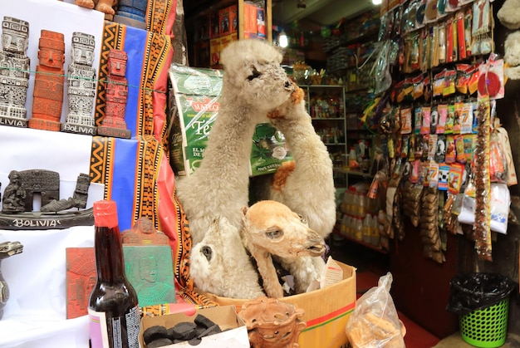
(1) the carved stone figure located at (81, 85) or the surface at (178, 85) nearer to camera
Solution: The carved stone figure located at (81, 85)
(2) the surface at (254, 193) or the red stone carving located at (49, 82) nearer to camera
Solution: The red stone carving located at (49, 82)
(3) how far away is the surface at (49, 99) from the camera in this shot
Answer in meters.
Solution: 1.022m
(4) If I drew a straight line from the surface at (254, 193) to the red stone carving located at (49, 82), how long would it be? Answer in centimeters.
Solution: 55.7cm
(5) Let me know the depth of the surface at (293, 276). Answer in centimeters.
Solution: 111.2cm
